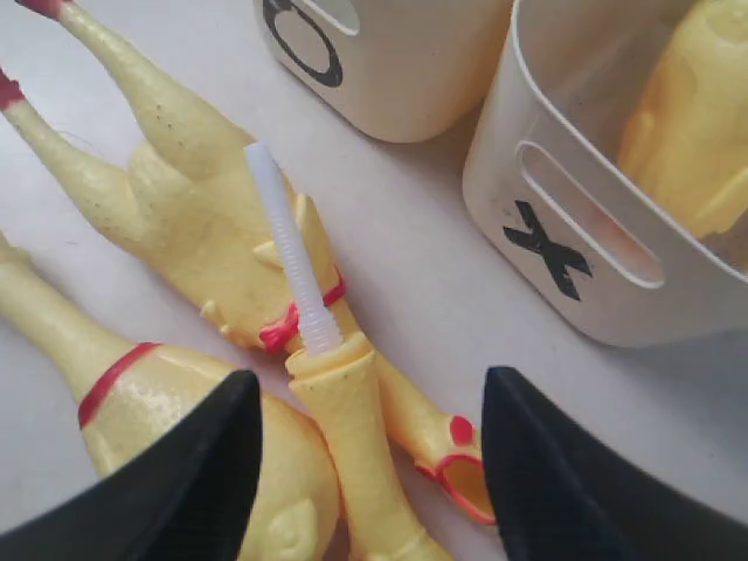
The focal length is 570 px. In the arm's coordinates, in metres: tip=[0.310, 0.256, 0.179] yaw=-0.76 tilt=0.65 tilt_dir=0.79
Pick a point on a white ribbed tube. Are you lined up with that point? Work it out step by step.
White ribbed tube: at (318, 326)
Going straight down, the gripper lands at: (357, 421)
Error right in the image ≈ -0.018 m
Error up in the image ≈ 0.039 m
Image right, in the arm's axes = (cos(yaw), sin(yaw)) = (cos(-0.76), sin(-0.76)) = (0.725, -0.689)
Image up, in the arm's axes = (-sin(yaw), cos(yaw)) = (0.689, 0.725)
Move = error right × image right + error up × image up = -0.018 × (0.725, -0.689) + 0.039 × (0.689, 0.725) = (0.014, 0.041) m
Goal = tip + move = (0.310, 0.256) + (0.014, 0.041) = (0.324, 0.297) m
Distance to move = √(0.014² + 0.041²) = 0.043 m
Lined up (within 0.02 m)? 0.043 ≥ 0.02, so no
